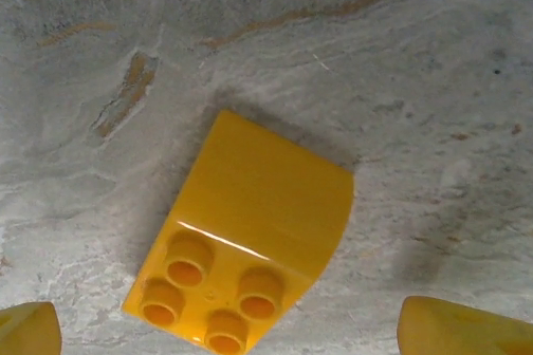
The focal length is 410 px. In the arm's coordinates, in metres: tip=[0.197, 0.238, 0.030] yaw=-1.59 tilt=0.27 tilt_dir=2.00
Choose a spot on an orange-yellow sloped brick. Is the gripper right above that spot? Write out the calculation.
Orange-yellow sloped brick: pixel (240, 232)
Where the gripper would land: (230, 320)
Error right in the picture ~ 0.002 m
Error up in the picture ~ 0.027 m
Picture right, in the arm's axes = (cos(yaw), sin(yaw)) = (cos(-1.59), sin(-1.59)) = (-0.019, -1.000)
Picture up, in the arm's axes = (-sin(yaw), cos(yaw)) = (1.000, -0.019)
Move = error right * picture right + error up * picture up = 0.002 * (-0.019, -1.000) + 0.027 * (1.000, -0.019) = (0.027, -0.003) m
New position = tip + move = (0.197, 0.238) + (0.027, -0.003) = (0.224, 0.235) m
Distance to move = sqrt(0.027**2 + (-0.003)**2) = 0.027 m
Lined up (within 0.02 m)? 0.027 >= 0.02, so no
